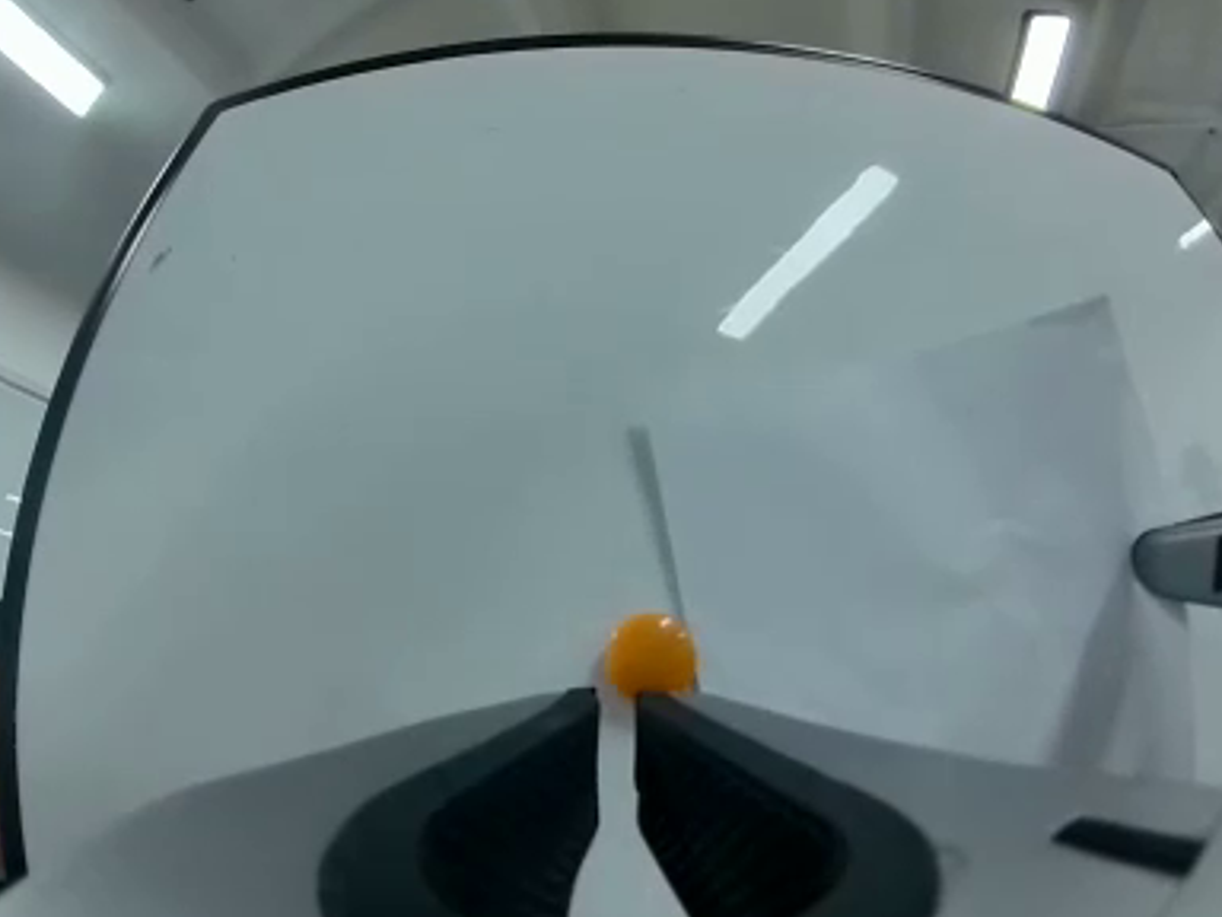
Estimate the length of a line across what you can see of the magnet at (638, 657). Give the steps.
Real span ≈ 2.9 cm
Endpoints: (603, 657), (695, 657)
Span in the image = 695 - 603 = 92 px
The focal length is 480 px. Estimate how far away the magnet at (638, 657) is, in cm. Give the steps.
Depth = focal length × real span / span in the image = 480 × 2.9 / 92 = 15.1 cm
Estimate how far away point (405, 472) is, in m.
0.18
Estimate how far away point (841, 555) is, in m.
0.17
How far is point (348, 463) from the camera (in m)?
0.18
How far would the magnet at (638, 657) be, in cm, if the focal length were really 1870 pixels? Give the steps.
Depth = focal length × real span / span in the image = 1870 × 2.9 / 92 = 58.9 cm
